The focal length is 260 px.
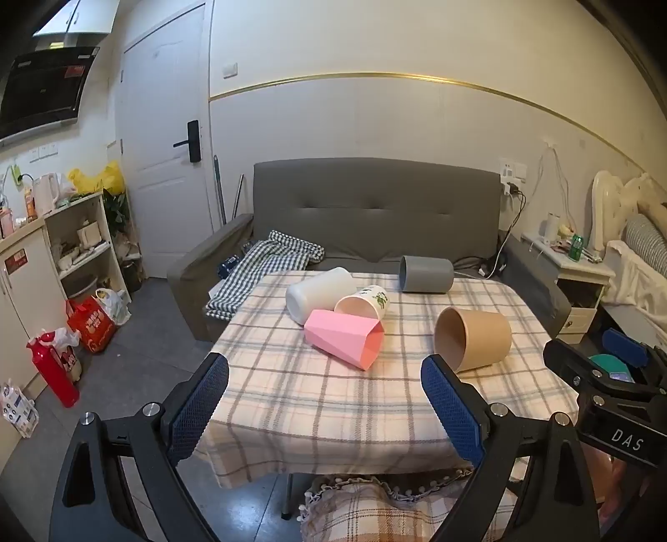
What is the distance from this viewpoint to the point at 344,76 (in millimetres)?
894

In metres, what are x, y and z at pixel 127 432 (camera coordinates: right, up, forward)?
(-0.061, -0.045, 0.052)

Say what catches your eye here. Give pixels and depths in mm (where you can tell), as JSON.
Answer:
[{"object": "grey cup", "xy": [427, 273], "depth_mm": 462}, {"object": "brown paper cup", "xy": [475, 340], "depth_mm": 266}, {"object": "pink faceted cup", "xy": [344, 338], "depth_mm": 316}, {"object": "grey sofa", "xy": [375, 217], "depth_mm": 1071}, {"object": "plain white cup", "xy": [319, 292], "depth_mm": 395}, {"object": "shelf", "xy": [79, 246]}]

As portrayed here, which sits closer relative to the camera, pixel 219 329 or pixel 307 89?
pixel 219 329

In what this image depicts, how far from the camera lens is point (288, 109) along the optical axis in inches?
40.28

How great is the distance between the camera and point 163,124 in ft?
3.73

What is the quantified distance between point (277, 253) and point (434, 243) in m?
0.68

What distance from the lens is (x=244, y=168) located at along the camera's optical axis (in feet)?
3.98

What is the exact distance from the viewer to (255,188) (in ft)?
3.75

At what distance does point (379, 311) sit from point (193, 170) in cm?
144.3

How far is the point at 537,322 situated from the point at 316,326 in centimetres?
43.9

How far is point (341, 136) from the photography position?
104.9cm

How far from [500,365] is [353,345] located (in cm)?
23.2

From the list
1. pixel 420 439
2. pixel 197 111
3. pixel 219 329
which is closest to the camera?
pixel 420 439

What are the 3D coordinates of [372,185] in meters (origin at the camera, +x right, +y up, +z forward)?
(0.205, 0.429, 1.031)

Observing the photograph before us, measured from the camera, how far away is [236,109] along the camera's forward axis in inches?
41.41

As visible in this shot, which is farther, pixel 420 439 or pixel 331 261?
pixel 331 261

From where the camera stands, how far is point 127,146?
1.24 meters
